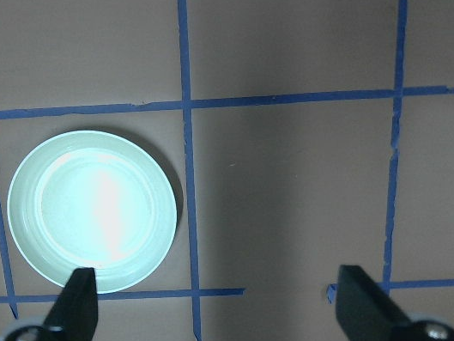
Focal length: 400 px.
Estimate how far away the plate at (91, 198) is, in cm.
46.4
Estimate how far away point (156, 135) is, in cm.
46.6
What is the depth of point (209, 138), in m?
0.47
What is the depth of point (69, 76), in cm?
45.4
